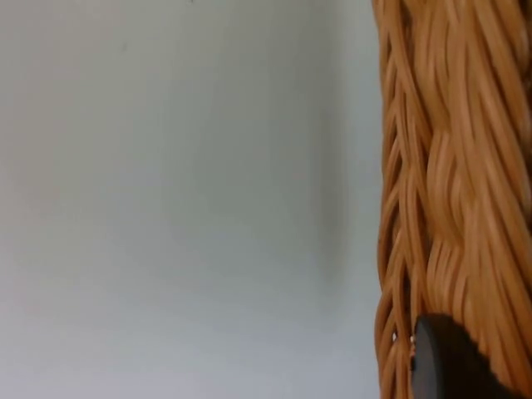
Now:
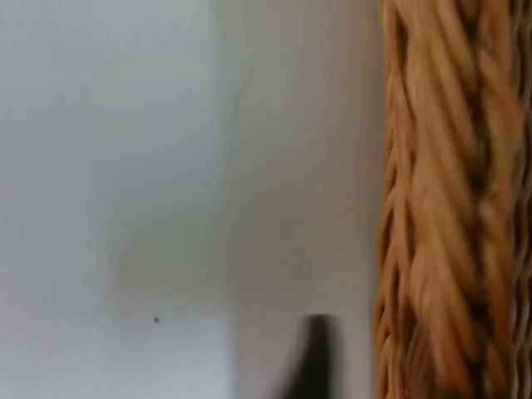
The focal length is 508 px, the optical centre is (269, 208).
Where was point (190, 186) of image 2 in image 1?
out of view
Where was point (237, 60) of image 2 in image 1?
out of view
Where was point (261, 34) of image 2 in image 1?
out of view
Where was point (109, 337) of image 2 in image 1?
[174, 12]
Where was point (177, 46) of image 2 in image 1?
out of view
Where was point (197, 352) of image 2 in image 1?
[212, 32]
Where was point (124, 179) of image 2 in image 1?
out of view
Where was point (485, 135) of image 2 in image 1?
out of view
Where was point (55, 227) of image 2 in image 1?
out of view
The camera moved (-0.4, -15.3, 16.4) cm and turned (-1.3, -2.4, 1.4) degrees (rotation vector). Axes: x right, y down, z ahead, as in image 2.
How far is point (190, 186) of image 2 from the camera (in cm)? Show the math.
Match in image 1: out of view, so can't triangulate
Depth ~ 13.8 cm
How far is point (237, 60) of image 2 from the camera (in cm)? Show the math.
Match in image 1: out of view, so can't triangulate
Depth ~ 14.0 cm
